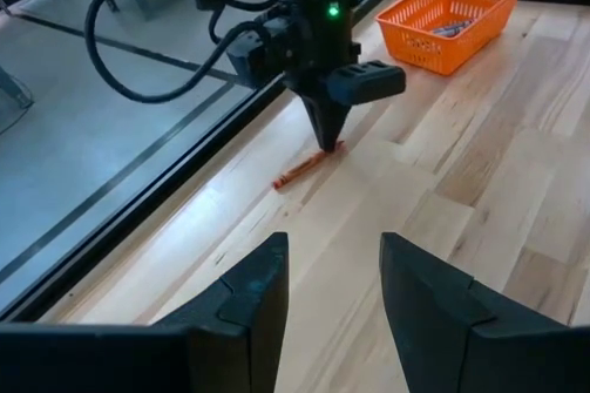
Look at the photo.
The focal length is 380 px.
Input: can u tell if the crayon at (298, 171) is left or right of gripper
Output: left
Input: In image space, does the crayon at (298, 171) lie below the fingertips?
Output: no
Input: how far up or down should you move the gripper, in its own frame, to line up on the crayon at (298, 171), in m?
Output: down 0.065 m
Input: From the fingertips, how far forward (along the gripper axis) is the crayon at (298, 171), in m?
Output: 0.278 m
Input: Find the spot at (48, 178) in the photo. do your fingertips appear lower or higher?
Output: lower
